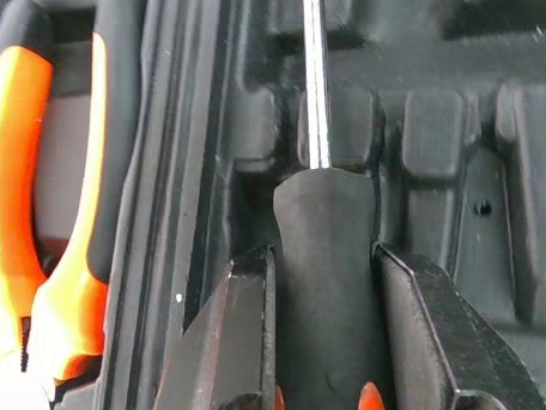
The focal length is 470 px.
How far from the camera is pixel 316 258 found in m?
0.08

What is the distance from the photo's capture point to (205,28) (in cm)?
11.7

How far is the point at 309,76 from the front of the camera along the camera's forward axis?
0.328 feet

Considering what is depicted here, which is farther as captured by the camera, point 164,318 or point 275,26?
point 275,26

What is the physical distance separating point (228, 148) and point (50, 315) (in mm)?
57

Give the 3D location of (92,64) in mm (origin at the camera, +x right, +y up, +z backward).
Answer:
(-51, 39, -138)

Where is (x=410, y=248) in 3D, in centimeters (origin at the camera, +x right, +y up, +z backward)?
(2.9, -0.9, -9.9)

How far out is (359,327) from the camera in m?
0.08

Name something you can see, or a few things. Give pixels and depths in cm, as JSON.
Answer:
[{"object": "black-and-orange screwdriver", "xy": [322, 296], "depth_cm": 7.9}]

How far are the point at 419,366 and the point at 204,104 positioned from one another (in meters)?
0.07

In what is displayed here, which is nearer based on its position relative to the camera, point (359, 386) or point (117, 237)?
point (359, 386)

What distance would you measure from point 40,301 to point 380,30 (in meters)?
0.11

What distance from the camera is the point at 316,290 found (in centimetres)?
8.0

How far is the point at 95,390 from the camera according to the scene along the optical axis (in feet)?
0.35

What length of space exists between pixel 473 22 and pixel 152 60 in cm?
7.7

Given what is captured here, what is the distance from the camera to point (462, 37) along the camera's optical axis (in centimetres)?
11.5

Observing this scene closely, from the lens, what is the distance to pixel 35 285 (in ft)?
0.41

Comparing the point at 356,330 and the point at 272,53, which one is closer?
the point at 356,330
